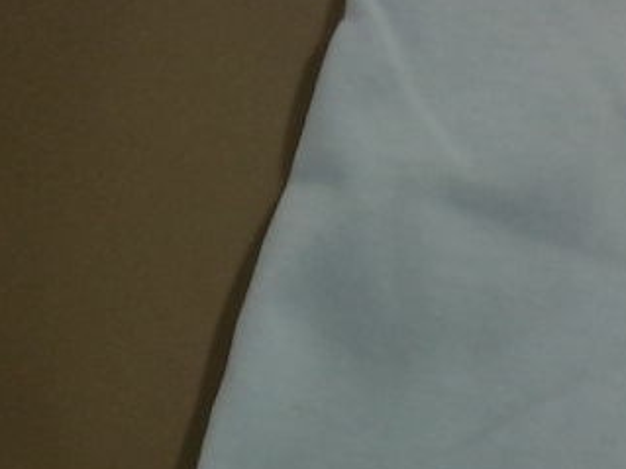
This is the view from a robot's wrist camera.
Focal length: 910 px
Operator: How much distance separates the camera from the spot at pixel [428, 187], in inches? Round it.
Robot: ~7 inches
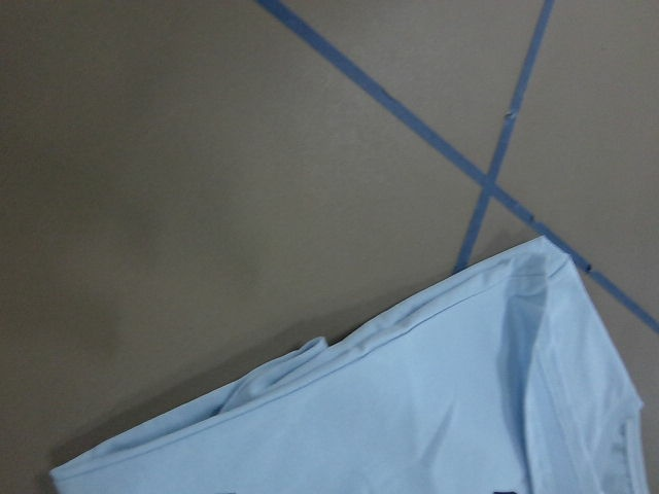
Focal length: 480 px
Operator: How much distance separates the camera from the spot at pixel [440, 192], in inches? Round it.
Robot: ~12 inches
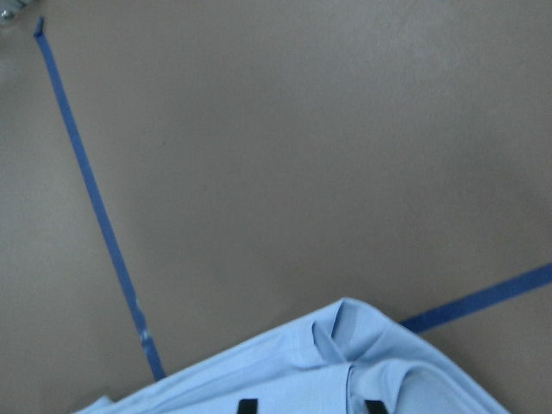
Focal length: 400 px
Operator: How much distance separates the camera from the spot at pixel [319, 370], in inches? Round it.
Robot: ~9 inches
